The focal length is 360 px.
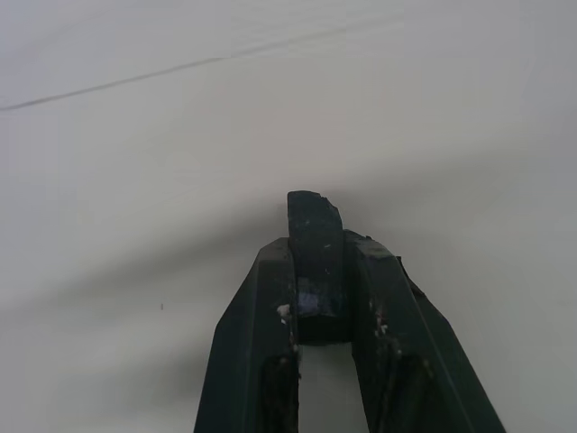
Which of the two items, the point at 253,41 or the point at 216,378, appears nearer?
the point at 216,378

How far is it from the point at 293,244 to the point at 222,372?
35 millimetres

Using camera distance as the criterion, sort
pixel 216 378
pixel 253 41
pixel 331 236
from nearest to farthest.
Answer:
pixel 216 378, pixel 331 236, pixel 253 41

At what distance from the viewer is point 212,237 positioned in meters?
0.112

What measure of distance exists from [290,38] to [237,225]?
0.295 feet

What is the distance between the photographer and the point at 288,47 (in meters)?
0.150

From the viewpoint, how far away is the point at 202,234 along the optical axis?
113 mm

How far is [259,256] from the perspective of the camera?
7.9cm

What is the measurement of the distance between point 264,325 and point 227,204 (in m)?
0.061

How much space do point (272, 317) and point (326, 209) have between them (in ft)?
0.128

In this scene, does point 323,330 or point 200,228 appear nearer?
point 323,330

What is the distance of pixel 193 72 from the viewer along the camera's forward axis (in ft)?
0.510

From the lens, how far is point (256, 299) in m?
0.066

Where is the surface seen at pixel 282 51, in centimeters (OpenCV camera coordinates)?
(-0.2, -7.1, 15.0)

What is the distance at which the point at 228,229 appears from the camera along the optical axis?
11.2 centimetres

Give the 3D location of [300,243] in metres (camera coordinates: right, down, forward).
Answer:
(0.003, 0.006, 0.085)

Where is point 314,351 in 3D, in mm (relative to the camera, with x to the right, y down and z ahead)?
(7, 35, 93)

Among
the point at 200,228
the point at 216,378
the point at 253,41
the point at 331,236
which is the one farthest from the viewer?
the point at 253,41

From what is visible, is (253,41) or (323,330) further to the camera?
(253,41)

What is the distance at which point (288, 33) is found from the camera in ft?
0.498

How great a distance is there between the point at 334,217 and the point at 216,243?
4.0 centimetres

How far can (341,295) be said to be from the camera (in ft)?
0.252
